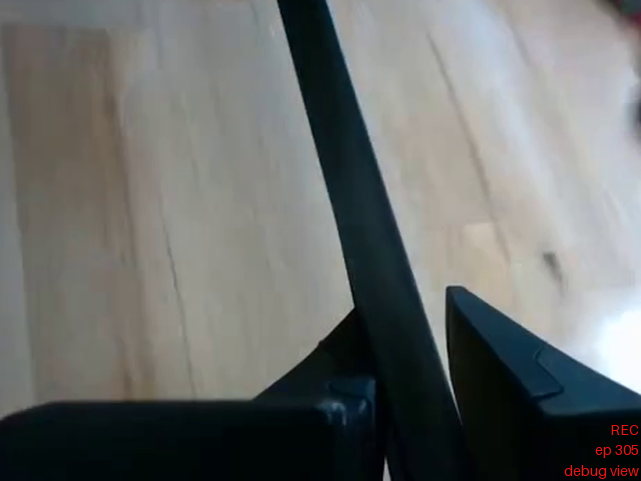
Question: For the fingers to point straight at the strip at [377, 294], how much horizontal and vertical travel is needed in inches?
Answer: 0.4 inches to the left and 0.8 inches up in the end effector's frame.

